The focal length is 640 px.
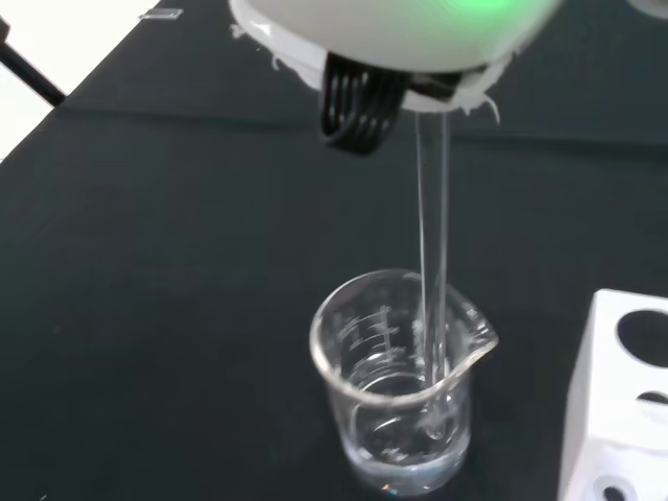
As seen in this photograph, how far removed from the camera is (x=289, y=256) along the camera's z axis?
1.412ft

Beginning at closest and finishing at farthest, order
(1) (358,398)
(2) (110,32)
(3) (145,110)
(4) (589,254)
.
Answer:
(1) (358,398)
(4) (589,254)
(3) (145,110)
(2) (110,32)

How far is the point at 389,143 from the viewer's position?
49.9 cm

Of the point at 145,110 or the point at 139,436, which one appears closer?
the point at 139,436

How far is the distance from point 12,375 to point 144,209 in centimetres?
15.0

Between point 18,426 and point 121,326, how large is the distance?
8.0cm

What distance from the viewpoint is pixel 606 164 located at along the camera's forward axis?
0.450 metres

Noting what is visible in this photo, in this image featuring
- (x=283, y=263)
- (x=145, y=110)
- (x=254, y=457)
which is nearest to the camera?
(x=254, y=457)

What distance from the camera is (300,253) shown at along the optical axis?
1.413 ft

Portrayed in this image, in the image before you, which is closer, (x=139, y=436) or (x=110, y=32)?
(x=139, y=436)

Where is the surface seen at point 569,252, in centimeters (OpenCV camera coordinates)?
(14.5, 0.0, 40.1)

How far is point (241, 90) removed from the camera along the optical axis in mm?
579

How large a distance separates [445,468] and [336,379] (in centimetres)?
8.6

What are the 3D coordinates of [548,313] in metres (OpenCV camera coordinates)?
(0.122, 0.036, 0.371)

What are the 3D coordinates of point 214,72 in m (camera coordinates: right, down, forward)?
(-0.116, -0.170, 0.607)

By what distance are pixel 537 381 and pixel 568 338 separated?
3.4cm

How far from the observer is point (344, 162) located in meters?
0.491

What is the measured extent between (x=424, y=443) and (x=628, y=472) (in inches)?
3.07

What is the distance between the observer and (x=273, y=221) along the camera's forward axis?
456 mm

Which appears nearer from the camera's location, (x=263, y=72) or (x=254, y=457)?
(x=254, y=457)

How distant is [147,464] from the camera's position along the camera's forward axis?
340 mm

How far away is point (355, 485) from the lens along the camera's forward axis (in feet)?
1.040

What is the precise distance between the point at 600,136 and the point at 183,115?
1.126 feet
